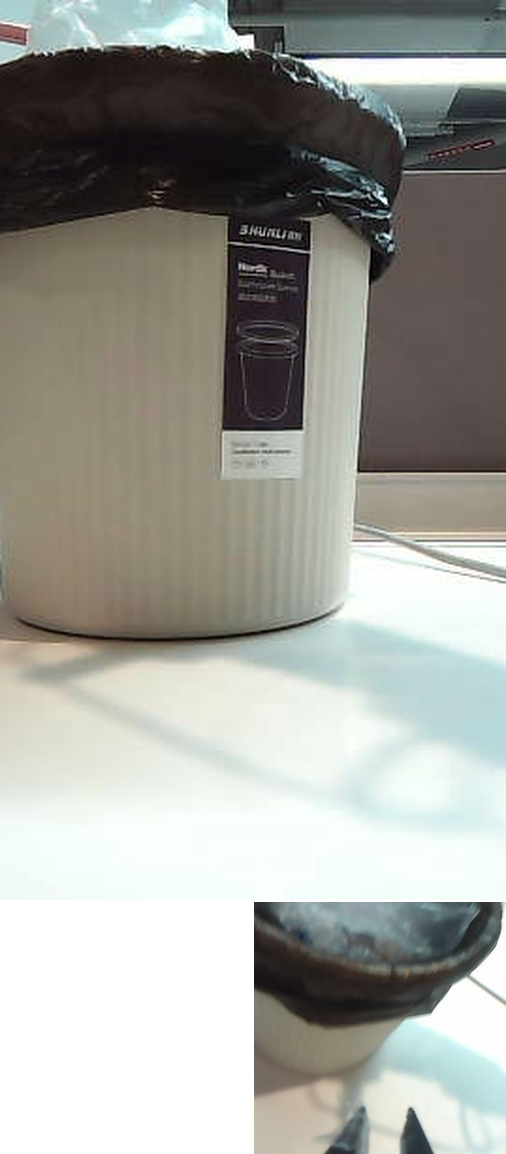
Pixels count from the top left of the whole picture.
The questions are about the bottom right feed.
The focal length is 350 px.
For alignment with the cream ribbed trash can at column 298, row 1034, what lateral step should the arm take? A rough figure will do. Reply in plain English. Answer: Close to 10 cm to the left.
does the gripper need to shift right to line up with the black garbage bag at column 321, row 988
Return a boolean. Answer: false
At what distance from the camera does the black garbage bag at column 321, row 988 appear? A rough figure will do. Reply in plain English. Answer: Approximately 22 cm.
